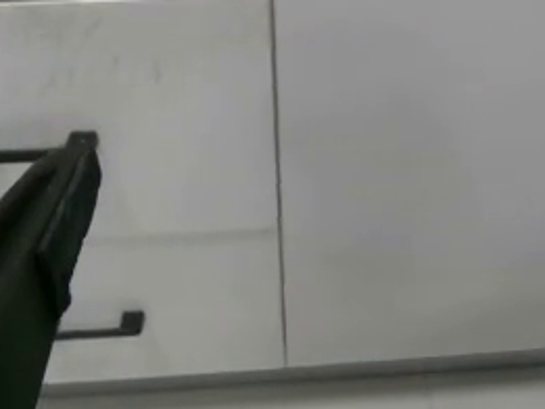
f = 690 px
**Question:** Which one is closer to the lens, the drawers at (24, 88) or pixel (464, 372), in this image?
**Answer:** The drawers at (24, 88)

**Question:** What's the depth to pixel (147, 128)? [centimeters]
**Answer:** 52.7 cm

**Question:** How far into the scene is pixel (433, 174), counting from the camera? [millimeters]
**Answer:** 566 mm

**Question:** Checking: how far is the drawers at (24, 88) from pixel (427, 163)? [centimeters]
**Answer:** 31.2 cm

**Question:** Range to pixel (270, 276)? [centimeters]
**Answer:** 64.0 cm

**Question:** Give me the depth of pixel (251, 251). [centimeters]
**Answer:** 61.6 cm

